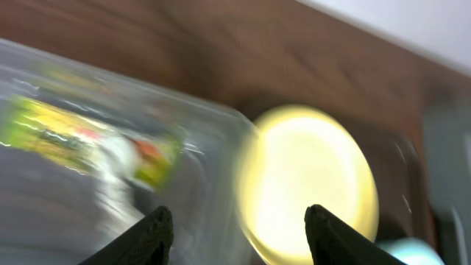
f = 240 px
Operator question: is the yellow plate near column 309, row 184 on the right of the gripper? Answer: yes
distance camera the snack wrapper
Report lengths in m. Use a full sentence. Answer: Relative to the camera, the snack wrapper sits at a depth of 0.205 metres.
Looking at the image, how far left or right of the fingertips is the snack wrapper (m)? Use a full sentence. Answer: The lateral offset of the snack wrapper from the gripper fingertips is 0.128 metres to the left.
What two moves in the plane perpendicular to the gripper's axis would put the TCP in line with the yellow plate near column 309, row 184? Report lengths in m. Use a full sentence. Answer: The in-plane displacement from the gripper axis to the yellow plate near column 309, row 184 amounts to 0.088 metres to the right and 0.112 metres down.
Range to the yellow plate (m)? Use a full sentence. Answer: The image puts the yellow plate at a depth of 0.291 metres.
